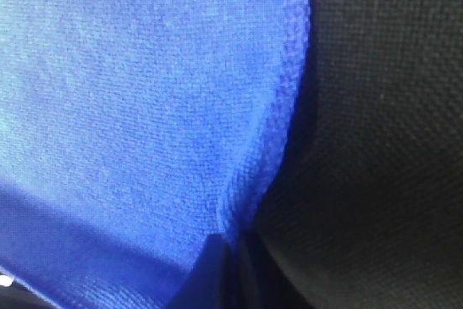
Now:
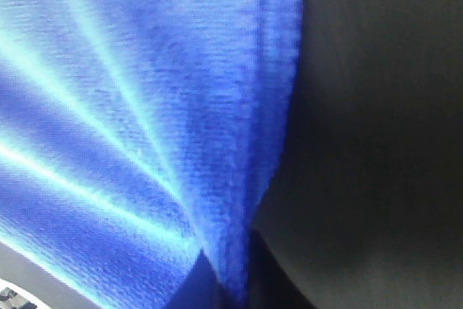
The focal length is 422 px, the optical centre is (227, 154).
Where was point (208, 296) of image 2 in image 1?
on the gripper
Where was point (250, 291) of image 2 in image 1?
on the gripper
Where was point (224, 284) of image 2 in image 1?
on the gripper
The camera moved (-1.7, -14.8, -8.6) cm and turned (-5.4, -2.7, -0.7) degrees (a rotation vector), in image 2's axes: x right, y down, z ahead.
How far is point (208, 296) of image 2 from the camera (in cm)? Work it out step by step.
Same point in image 1: it moves with the camera, so can't triangulate
Depth ≈ 8.3 cm
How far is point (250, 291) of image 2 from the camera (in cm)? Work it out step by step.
Same point in image 1: it moves with the camera, so can't triangulate
Depth ≈ 8.7 cm
